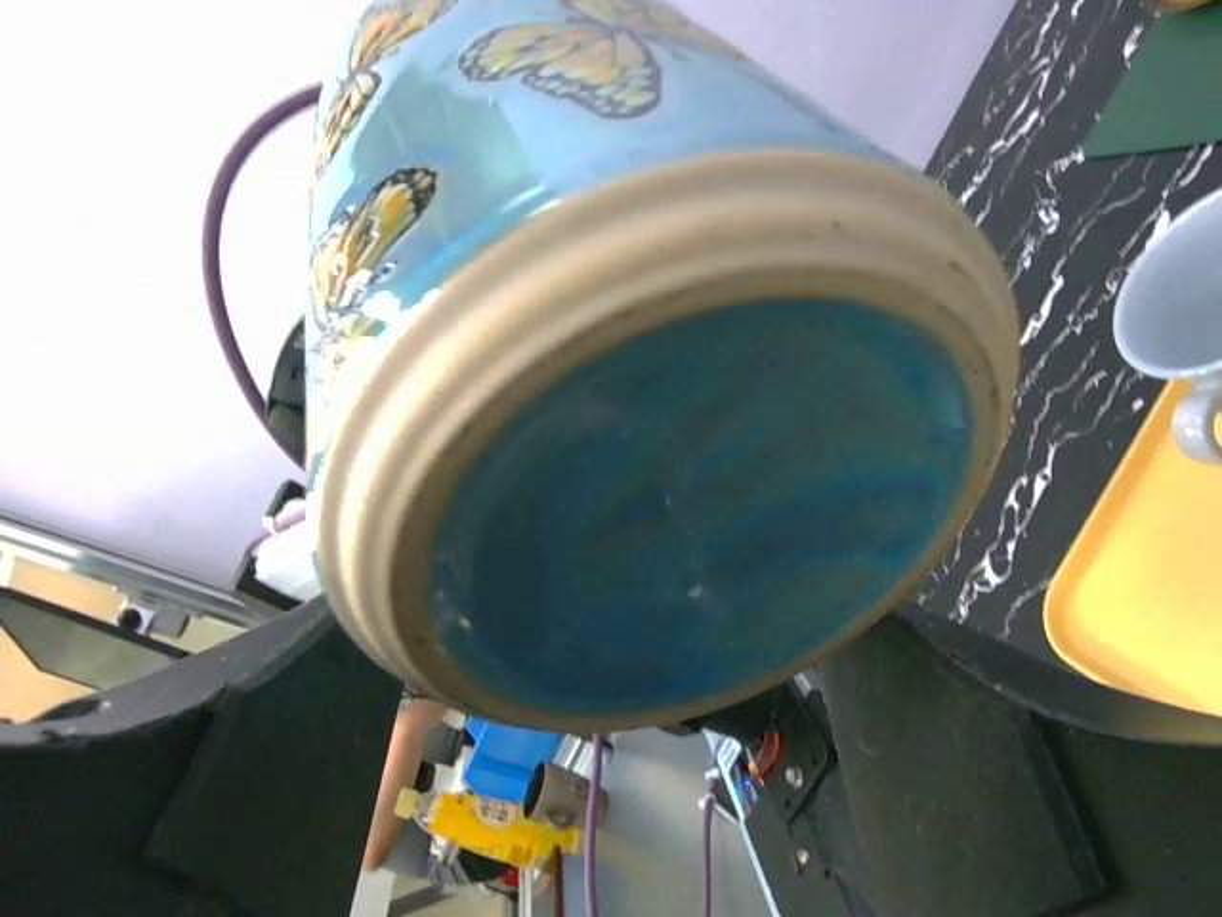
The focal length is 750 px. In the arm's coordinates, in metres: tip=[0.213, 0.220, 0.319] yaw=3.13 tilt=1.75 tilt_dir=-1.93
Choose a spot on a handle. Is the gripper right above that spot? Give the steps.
Handle: at (1194, 419)
Going straight down, the gripper lands: right of the image
Error right in the image ≈ 0.078 m (as if seen from straight overhead; perspective puts the point's pixel left of the landing spot)
Error up in the image ≈ 0.139 m
Image right, in the arm's axes = (cos(yaw), sin(yaw)) = (cos(3.13), sin(3.13)) = (-1.000, 0.012)
Image up, in the arm's axes = (-sin(yaw), cos(yaw)) = (-0.012, -1.000)
Move = error right * image right + error up * image up = 0.078 * (-1.000, 0.012) + 0.139 * (-0.012, -1.000) = (-0.080, -0.138) m
Goal = tip + move = (0.213, 0.220) + (-0.080, -0.138) = (0.133, 0.082) m
Distance to move = sqrt((-0.080)^2 + (-0.138)^2) = 0.160 m
Lined up (within 0.02 m)? 0.160 >= 0.02, so no
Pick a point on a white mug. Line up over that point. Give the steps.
White mug: at (1169, 306)
Going straight down, the gripper lands: right of the image
Error right in the image ≈ 0.112 m (as if seen from straight overhead; perspective puts the point's pixel left of the landing spot)
Error up in the image ≈ 0.196 m
Image right, in the arm's axes = (cos(yaw), sin(yaw)) = (cos(3.13), sin(3.13)) = (-1.000, 0.012)
Image up, in the arm's axes = (-sin(yaw), cos(yaw)) = (-0.012, -1.000)
Move = error right * image right + error up * image up = 0.112 * (-1.000, 0.012) + 0.196 * (-0.012, -1.000) = (-0.114, -0.195) m
Goal = tip + move = (0.213, 0.220) + (-0.114, -0.195) = (0.099, 0.025) m
Distance to move = sqrt((-0.114)^2 + (-0.195)^2) = 0.226 m
Lined up before the move (within 0.02 m)? 0.226 >= 0.02, so no
